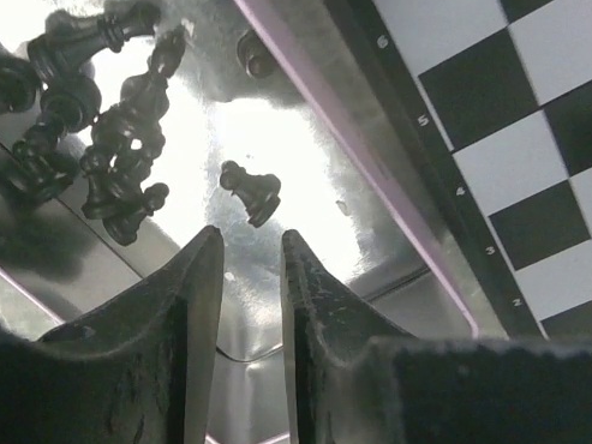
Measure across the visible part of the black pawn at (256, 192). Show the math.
Actual size ≈ 2.6 cm
Edge pixels: (233, 162), (273, 213)
Apparent size = sqrt((273 - 233)^2 + (213 - 162)^2) = 65 px
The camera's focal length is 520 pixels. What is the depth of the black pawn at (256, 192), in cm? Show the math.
Depth = focal length * actual size / apparent size = 520 * 2.6 / 65 = 20.8 cm
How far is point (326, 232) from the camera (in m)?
0.217
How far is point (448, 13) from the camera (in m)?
0.161
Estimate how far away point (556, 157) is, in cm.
18.5
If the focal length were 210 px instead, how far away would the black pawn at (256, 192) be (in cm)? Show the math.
Depth = focal length * actual size / apparent size = 210 * 2.6 / 65 = 8.4 cm
